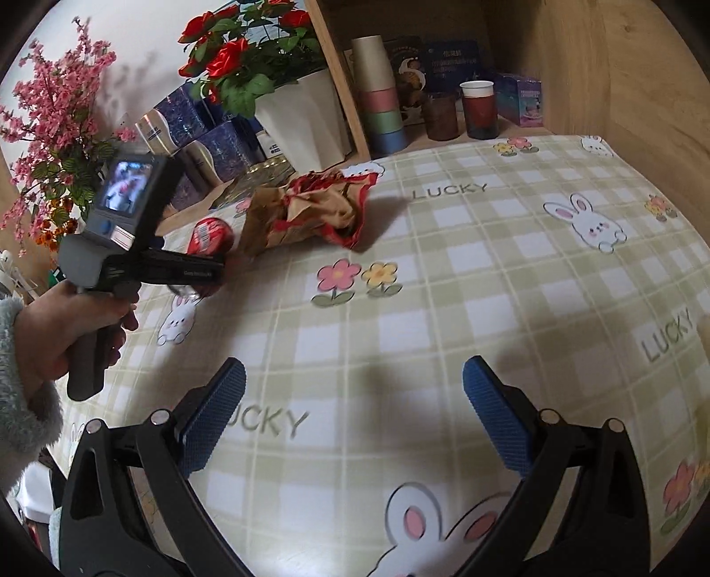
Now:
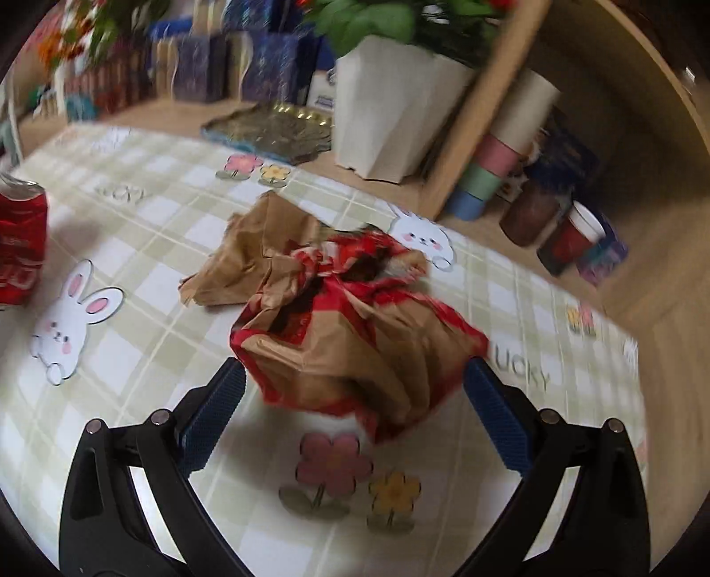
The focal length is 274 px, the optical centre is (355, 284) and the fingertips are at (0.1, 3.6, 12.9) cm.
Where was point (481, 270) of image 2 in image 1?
[406, 164]
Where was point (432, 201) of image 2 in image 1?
[362, 153]
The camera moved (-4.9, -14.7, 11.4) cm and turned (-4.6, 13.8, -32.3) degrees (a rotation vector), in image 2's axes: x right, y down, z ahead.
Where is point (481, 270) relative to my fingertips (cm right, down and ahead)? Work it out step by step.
Match in image 1: (406, 164)
Lens distortion: too large to triangulate
Estimated depth ≈ 25.5 cm
Right of the camera ≈ 12.7 cm
Down from the camera ≈ -1.4 cm
Offset = (right, down, depth) - fingertips = (12.7, -1.4, 25.5) - (0.1, 3.6, 12.9) = (12.6, -5.0, 12.6) cm
Between the fingers? no
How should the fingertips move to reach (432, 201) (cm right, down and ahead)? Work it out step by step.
Match in image 1: (362, 153)
Lens distortion: too large to triangulate
Estimated depth ≈ 31.3 cm
Right of the camera ≈ 9.3 cm
Down from the camera ≈ -10.1 cm
Offset = (right, down, depth) - fingertips = (9.3, -10.1, 31.3) - (0.1, 3.6, 12.9) = (9.2, -13.7, 18.4) cm
Between the fingers? no
